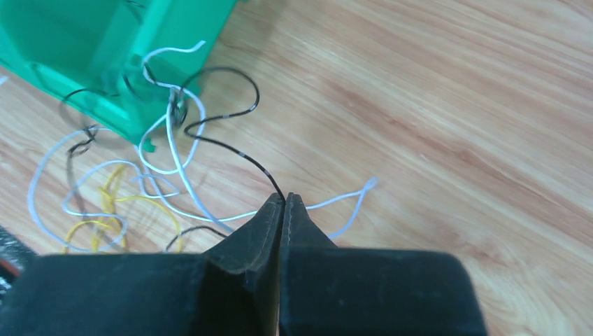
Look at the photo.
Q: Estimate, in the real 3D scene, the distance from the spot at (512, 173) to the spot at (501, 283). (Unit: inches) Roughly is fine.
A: Roughly 3 inches.
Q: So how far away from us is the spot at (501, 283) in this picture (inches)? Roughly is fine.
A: Roughly 8 inches.
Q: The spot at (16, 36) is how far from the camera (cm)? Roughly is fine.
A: Roughly 21 centimeters.
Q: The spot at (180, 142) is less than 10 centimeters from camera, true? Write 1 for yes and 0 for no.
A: 0
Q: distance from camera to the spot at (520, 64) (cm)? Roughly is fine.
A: Roughly 21 centimeters.
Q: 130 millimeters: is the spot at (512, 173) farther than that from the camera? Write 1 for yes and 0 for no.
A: 1
